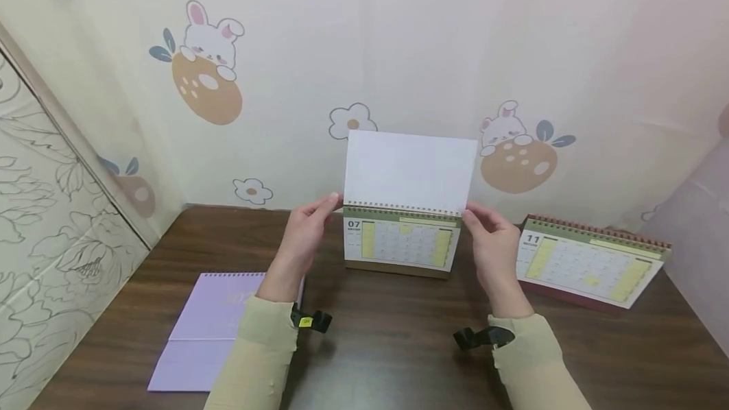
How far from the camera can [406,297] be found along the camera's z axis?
0.565 m

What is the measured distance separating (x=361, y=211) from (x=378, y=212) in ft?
0.087

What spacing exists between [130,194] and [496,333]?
0.639 m

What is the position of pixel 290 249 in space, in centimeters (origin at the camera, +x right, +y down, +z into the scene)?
(-9.9, 6.7, 43.2)

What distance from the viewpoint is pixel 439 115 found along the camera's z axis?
0.533 metres

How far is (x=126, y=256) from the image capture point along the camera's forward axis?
59.5cm

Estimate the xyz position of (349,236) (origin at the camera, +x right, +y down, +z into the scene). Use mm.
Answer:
(-26, 61, 555)

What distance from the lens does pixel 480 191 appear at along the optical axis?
2.147 ft

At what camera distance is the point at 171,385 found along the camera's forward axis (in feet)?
1.476

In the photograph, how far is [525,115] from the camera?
518 millimetres

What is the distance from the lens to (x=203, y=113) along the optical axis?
57.5 centimetres

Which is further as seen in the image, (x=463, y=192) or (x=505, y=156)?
(x=505, y=156)

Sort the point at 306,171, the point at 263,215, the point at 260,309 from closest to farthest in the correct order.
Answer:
the point at 260,309, the point at 306,171, the point at 263,215

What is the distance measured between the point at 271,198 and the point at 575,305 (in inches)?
24.39

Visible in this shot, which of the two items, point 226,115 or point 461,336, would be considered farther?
point 226,115

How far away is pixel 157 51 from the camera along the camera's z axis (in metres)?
0.508

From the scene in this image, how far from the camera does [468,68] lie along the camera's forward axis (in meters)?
0.492

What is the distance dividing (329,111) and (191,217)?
43.0 centimetres

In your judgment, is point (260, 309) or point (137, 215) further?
point (137, 215)

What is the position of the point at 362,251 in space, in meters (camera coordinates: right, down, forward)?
(-0.004, 0.093, 0.573)

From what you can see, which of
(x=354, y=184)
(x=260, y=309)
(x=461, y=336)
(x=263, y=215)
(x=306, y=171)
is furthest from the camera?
(x=263, y=215)

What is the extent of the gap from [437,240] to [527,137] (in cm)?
25.4

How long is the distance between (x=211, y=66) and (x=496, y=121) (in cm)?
46.8
